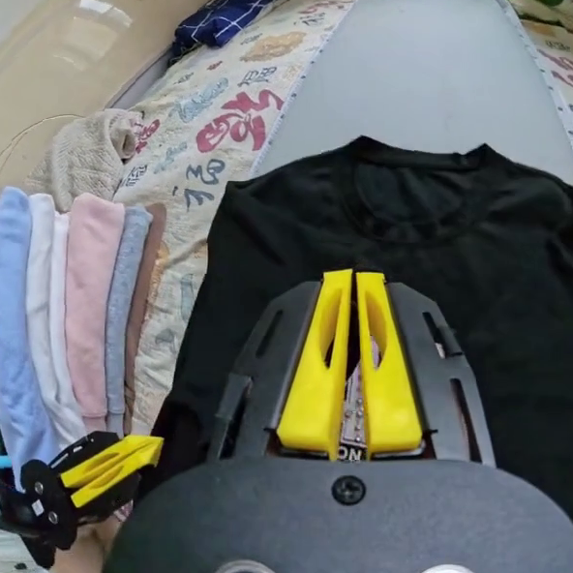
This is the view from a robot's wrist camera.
**Tell me the distance from the viewpoint to pixel (395, 251).**
12.8 inches.

**Tell me the distance between the camera and pixel (535, 71).**
12.6 inches.

**Range to pixel (144, 142)?**
29.8 inches.

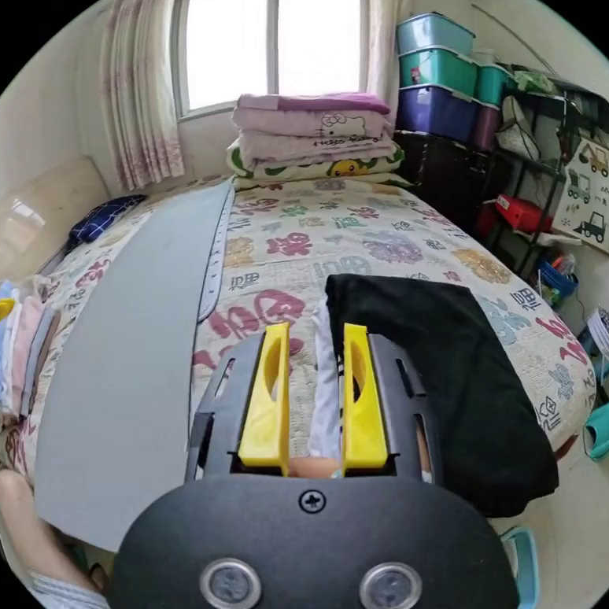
**Tell me the distance from the viewpoint to pixel (237, 315).**
22.6 inches.

**Tell me the distance between the camera and pixel (374, 284).**
18.7 inches.

**Range to pixel (382, 329)?**
15.6 inches.

